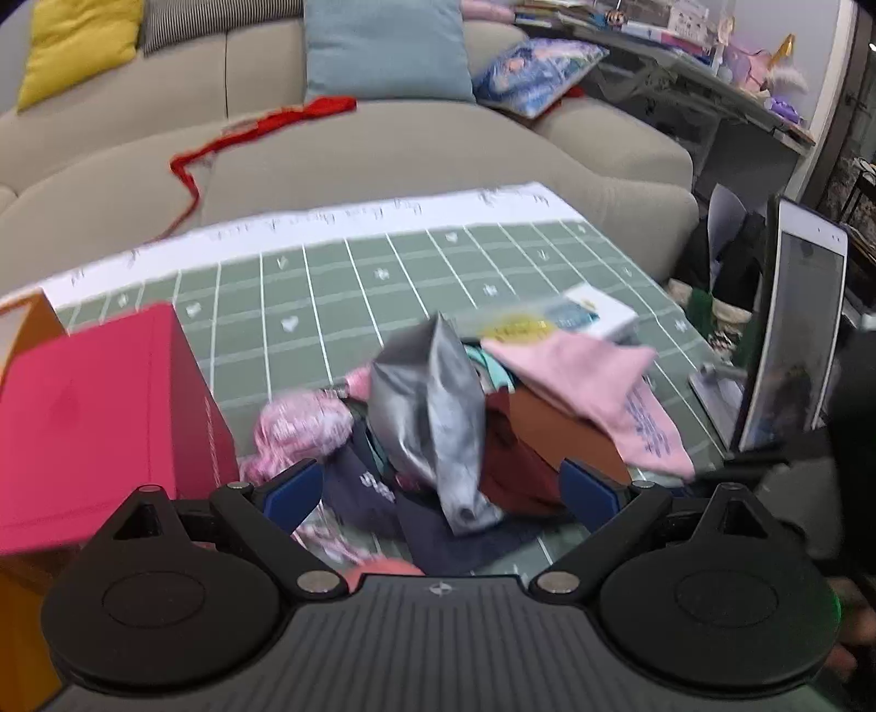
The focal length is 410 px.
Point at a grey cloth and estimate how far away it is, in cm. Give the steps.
Pixel: (427, 396)
Opposite edges: (388, 457), (484, 409)
Size in pixels = sqrt((484 - 388)^2 + (457 - 409)^2) = 107 px
True size ≈ 5.8 cm
Depth = focal length * true size / size in pixels = 410 * 5.8 / 107 = 22.2 cm
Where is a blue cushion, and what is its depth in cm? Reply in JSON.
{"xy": [366, 48], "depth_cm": 74.4}
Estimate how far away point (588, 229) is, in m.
0.495
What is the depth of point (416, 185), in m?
0.539
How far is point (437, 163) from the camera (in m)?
0.587
